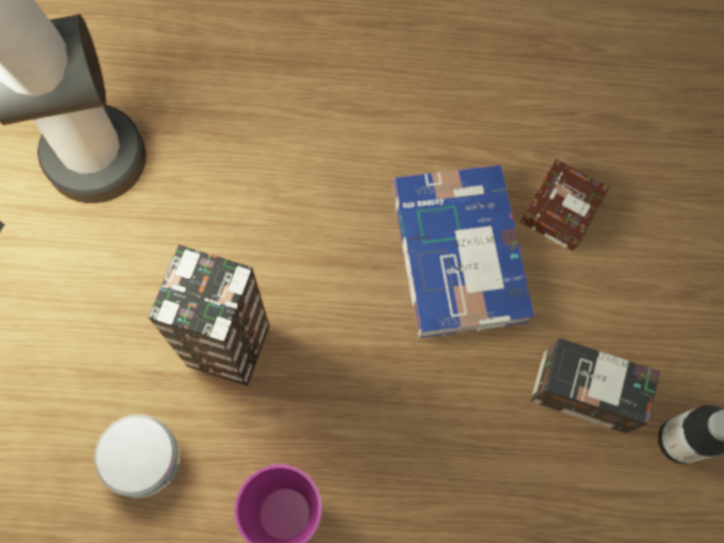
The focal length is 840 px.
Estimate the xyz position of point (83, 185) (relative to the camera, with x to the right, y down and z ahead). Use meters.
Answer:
(-0.323, -0.099, 0.994)

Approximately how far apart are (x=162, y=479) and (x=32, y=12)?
472 millimetres

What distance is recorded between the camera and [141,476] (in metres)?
0.890

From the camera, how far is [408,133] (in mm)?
1066

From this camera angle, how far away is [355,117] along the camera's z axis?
1072mm

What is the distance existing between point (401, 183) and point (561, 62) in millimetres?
291

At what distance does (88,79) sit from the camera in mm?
824

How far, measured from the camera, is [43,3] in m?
1.112

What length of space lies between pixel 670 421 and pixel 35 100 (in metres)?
0.747

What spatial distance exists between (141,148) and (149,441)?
0.347 meters

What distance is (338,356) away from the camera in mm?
972

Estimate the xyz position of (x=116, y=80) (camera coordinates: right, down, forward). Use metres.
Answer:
(-0.308, -0.240, 1.079)

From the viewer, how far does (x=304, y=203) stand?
1.032 meters

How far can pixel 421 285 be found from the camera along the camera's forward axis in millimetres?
974
